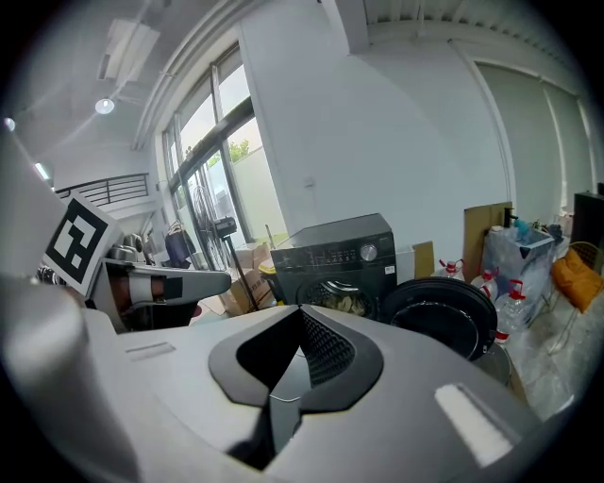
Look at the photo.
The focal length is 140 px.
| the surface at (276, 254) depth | 0.723 m. |
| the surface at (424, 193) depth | 0.912 m. |
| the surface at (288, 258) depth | 0.695 m. |
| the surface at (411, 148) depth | 0.854 m. |
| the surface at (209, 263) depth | 3.023 m. |
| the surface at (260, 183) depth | 1.848 m. |
